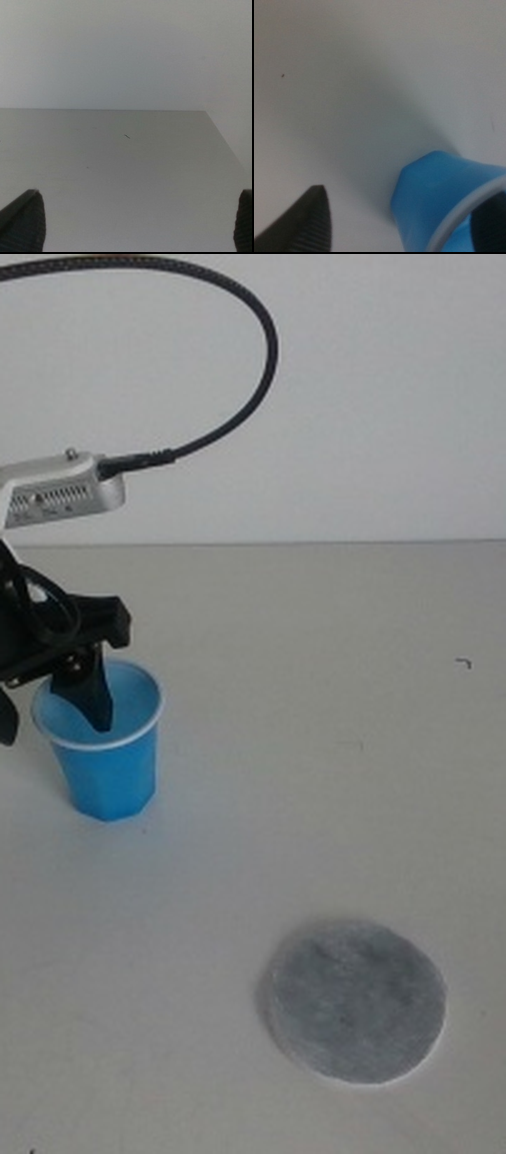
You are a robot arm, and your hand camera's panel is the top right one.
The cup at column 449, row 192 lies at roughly 13 cm from the camera.
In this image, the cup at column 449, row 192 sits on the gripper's right.
